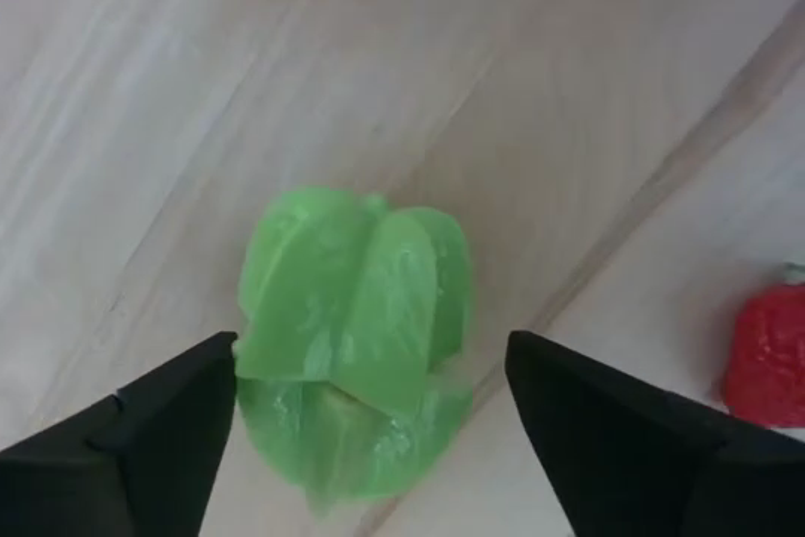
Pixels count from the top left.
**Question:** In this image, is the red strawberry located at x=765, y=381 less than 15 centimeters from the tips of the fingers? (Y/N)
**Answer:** Y

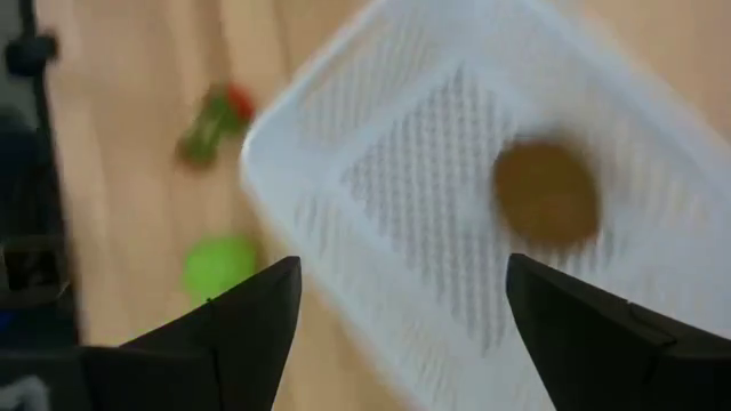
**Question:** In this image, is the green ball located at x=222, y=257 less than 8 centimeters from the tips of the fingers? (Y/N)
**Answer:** N

